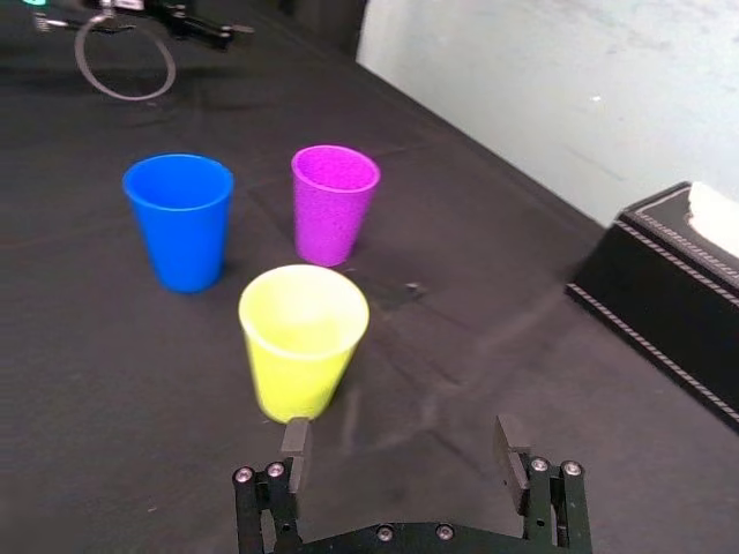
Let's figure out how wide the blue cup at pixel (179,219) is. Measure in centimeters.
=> 5.4 centimeters.
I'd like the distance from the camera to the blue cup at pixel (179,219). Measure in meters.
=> 0.272 meters.
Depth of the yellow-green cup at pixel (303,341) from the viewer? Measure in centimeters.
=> 28.0 centimeters.
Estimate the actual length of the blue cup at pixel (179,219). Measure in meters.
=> 0.093 meters.
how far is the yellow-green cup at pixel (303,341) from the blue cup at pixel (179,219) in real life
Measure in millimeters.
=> 104 millimeters.
